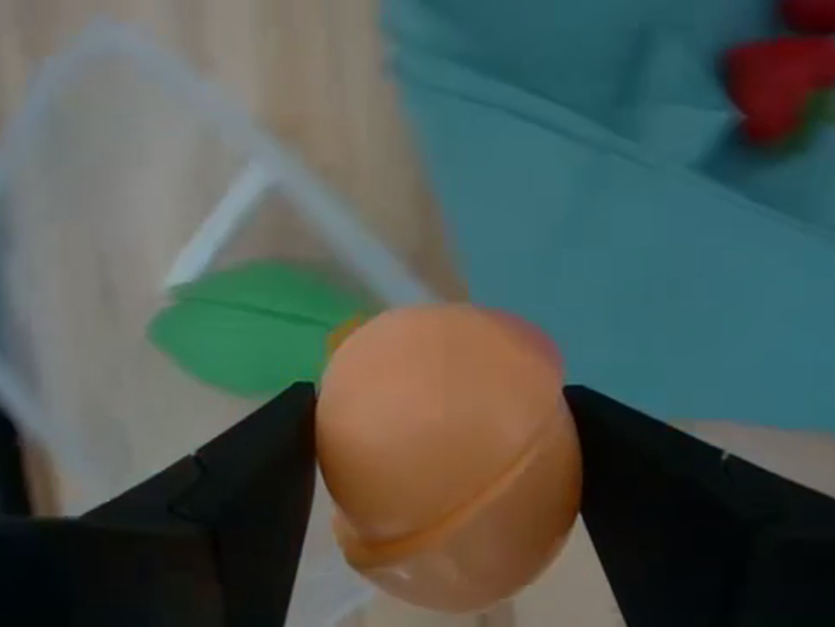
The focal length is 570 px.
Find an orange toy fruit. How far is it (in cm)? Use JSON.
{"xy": [444, 457], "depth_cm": 8.3}
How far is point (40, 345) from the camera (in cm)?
27.3
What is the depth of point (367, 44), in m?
0.218
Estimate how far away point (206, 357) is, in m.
0.224
